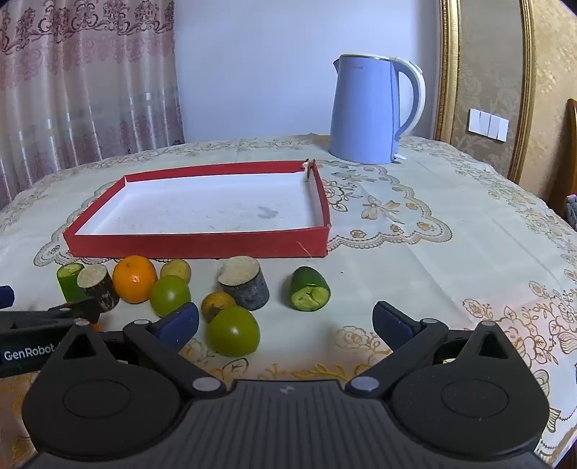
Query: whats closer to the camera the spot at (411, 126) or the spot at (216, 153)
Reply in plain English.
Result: The spot at (411, 126) is nearer.
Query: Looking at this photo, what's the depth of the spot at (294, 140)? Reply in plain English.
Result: The depth is 66.6 cm.
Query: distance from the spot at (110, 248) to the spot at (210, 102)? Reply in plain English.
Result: About 117.9 cm.
